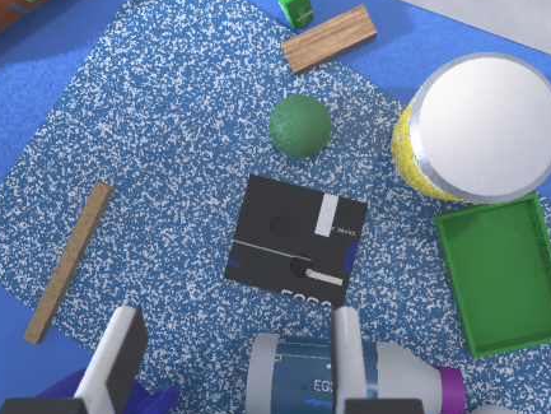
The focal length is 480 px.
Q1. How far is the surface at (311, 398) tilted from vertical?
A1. about 89°

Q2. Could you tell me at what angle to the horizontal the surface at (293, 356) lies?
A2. about 51°

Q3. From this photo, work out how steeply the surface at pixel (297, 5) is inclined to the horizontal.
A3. about 89°

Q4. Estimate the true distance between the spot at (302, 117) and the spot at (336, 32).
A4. about 2.9 inches

